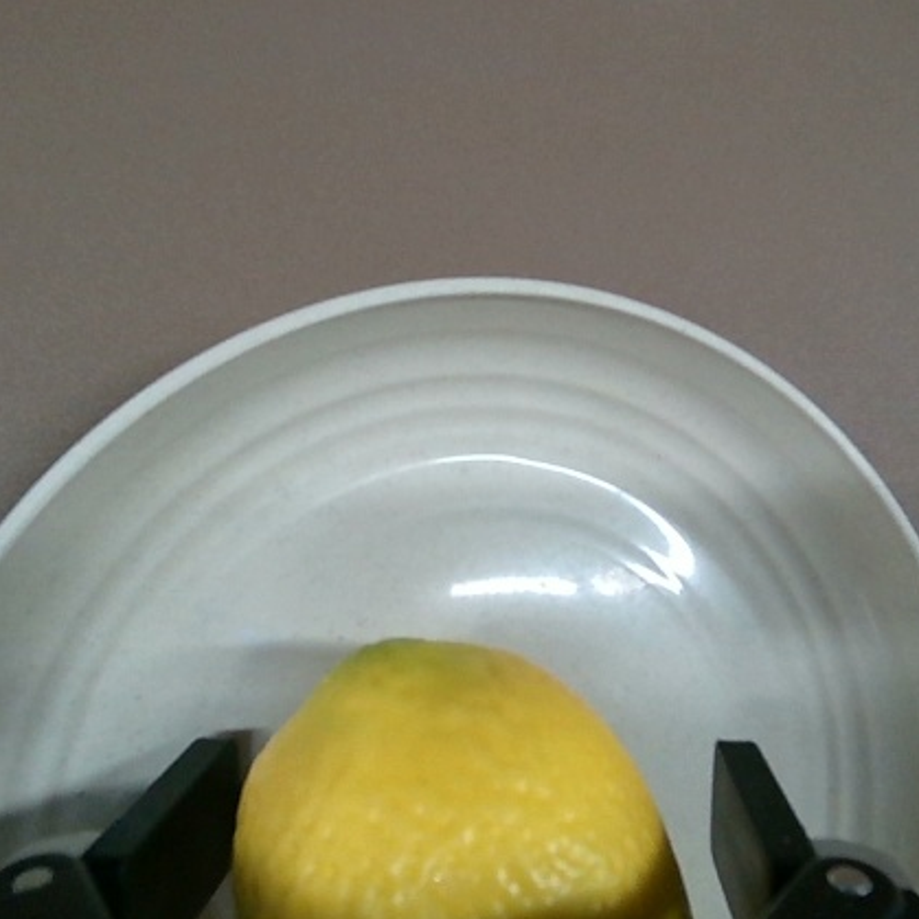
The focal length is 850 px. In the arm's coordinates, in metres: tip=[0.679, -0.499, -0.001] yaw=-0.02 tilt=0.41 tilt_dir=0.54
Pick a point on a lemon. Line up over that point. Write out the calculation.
Lemon: at (459, 817)
Going straight down, the gripper lands at: (477, 785)
Gap right in the image ≈ -0.019 m
Gap up in the image ≈ 0.011 m, after correcting for the viewing angle (in raw pixels, the point is below the landing spot)
Image right, in the arm's axes = (cos(yaw), sin(yaw)) = (cos(-0.02), sin(-0.02)) = (1.000, -0.020)
Image up, in the arm's axes = (-sin(yaw), cos(yaw)) = (0.020, 1.000)
Move = gap right × image right + gap up × image up = -0.019 × (1.000, -0.020) + 0.011 × (0.020, 1.000) = (-0.019, 0.011) m
Target = tip + move = (0.679, -0.499) + (-0.019, 0.011) = (0.660, -0.488) m
Distance to move = √((-0.019)² + 0.011²) = 0.022 m
Lined up already (within 0.02 m)? 0.022 ≥ 0.02, so no
